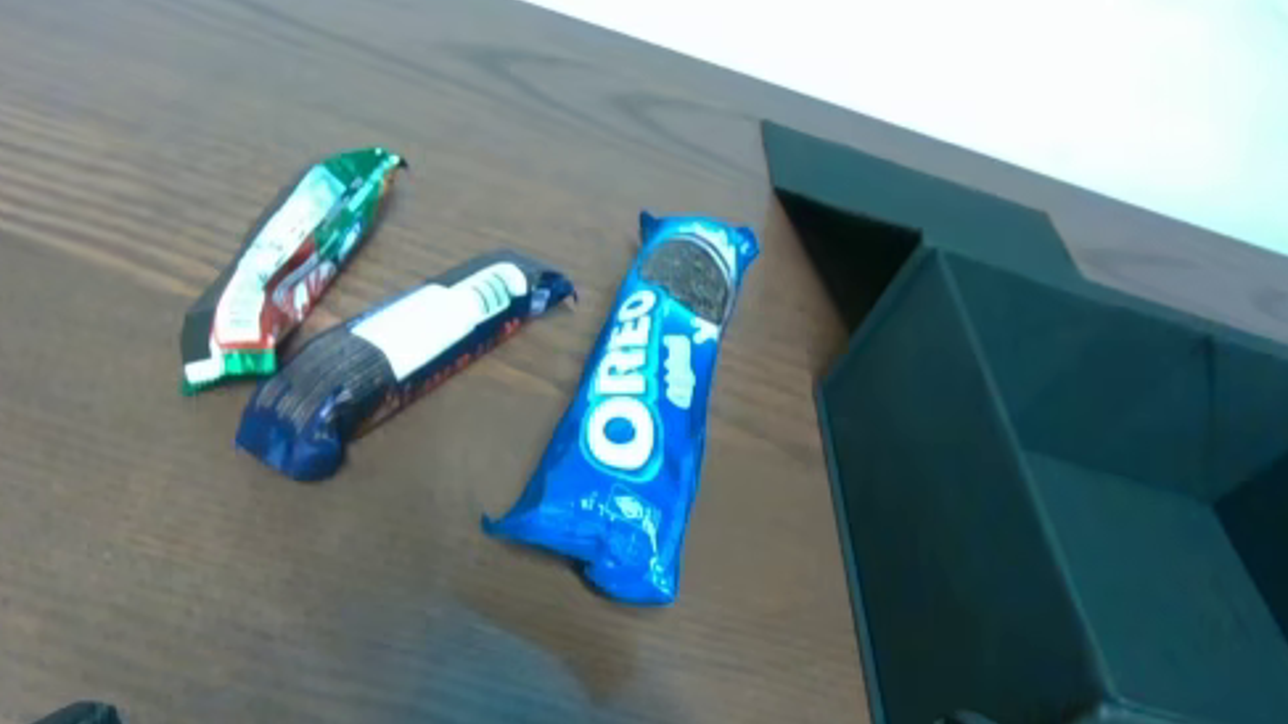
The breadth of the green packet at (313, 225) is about 3.2 cm.
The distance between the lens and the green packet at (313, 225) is 30.1 cm.
